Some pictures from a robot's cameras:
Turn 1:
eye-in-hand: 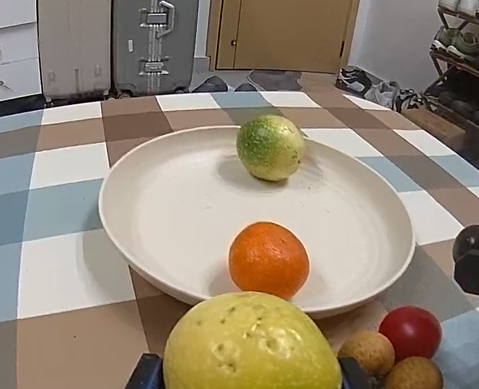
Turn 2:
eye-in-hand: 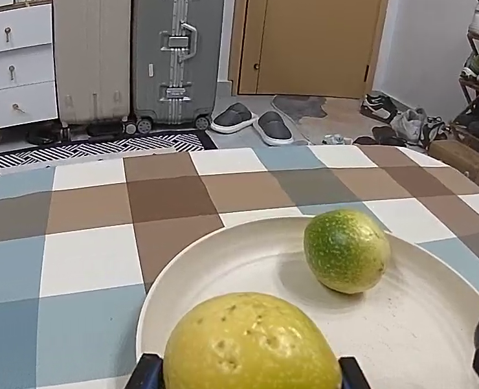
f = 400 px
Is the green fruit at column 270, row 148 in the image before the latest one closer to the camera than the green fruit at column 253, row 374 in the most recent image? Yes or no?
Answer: no
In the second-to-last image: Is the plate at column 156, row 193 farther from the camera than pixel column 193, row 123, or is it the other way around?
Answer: pixel column 193, row 123
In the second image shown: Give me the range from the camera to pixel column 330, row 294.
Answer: 23.1 cm
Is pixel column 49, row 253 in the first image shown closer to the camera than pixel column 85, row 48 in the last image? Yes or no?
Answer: yes
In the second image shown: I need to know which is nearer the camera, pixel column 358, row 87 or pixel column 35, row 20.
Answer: pixel column 35, row 20
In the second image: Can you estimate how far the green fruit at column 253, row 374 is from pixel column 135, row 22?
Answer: 153.0 cm
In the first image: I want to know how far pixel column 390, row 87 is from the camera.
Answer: 191.8 cm
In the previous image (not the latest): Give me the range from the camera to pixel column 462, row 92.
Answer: 154.6 cm
